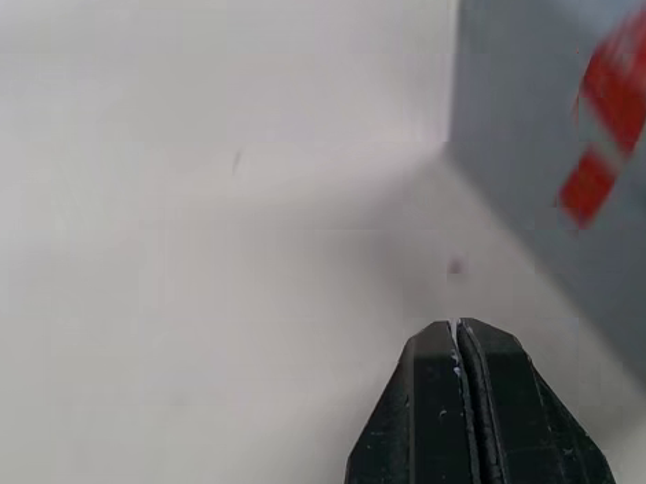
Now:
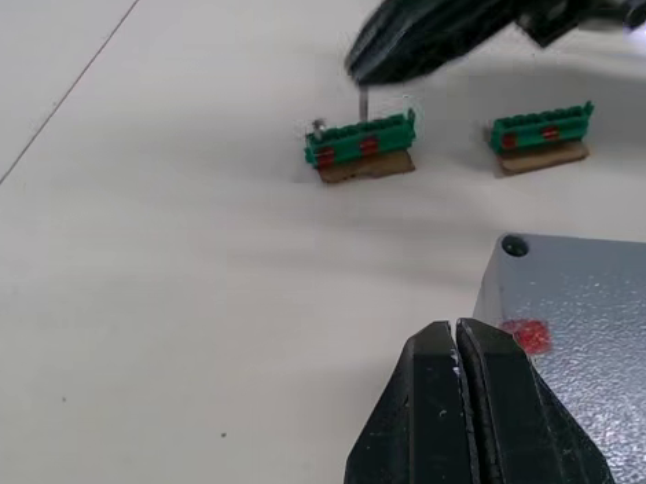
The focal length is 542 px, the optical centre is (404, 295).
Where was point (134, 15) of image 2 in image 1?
out of view
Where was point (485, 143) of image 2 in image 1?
out of view
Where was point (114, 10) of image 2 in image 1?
out of view
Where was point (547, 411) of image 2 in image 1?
on the gripper
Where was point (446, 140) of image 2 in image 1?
out of view
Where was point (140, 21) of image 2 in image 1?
out of view
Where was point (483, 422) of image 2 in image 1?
on the gripper
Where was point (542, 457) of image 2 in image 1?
on the gripper
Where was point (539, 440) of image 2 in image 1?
on the gripper
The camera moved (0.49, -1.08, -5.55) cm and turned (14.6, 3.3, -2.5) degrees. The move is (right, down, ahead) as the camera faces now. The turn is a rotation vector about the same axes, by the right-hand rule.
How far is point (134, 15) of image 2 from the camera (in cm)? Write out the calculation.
In image 1: out of view, so can't triangulate
Depth ≈ 27.1 cm
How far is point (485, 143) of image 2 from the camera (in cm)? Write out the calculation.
In image 1: out of view, so can't triangulate
Depth ≈ 22.8 cm
